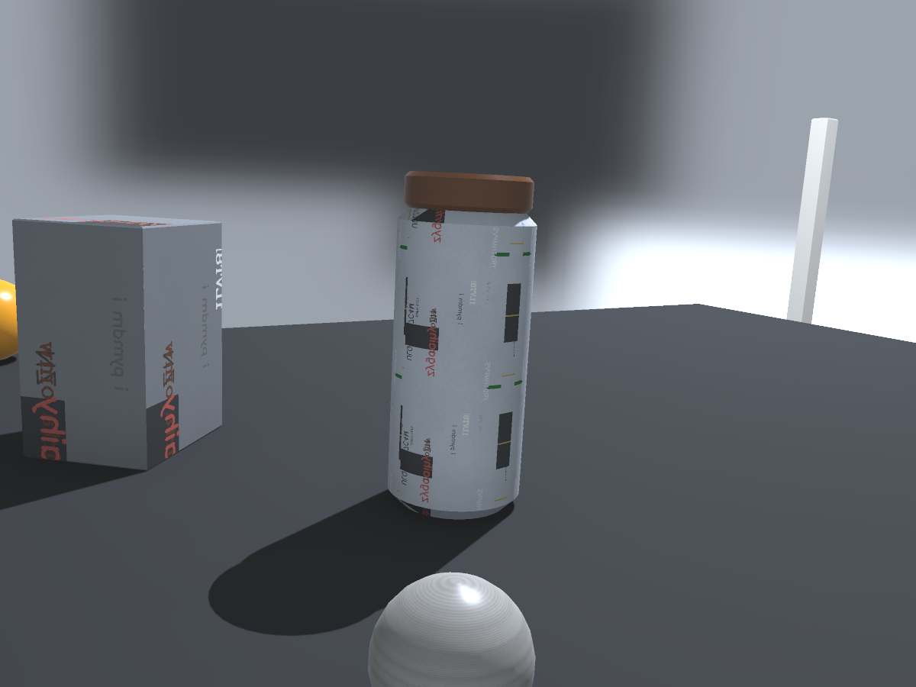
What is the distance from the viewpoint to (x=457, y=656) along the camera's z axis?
192 mm

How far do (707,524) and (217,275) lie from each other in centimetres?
28.2

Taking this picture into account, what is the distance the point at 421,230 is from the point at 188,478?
165mm

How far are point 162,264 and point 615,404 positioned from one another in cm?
31.4

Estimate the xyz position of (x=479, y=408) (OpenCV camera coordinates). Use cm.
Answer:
(0.9, 2.7, 34.2)

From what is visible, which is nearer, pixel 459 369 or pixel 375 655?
pixel 375 655

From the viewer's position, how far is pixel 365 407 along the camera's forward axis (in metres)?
0.527

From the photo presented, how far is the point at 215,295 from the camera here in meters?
0.449

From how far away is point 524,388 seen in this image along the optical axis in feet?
1.180

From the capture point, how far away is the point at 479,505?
0.350 m

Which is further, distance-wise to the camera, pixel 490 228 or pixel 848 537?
pixel 848 537

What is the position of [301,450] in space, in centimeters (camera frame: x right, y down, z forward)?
(-8.3, 5.7, 43.5)

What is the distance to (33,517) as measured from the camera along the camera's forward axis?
33.5 centimetres

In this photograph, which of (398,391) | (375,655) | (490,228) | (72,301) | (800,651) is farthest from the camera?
(72,301)

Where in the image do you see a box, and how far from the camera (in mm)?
[117, 337], 384 mm

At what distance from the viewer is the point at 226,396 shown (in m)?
0.535

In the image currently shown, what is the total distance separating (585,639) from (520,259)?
15.0 centimetres

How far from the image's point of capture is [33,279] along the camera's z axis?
0.386m
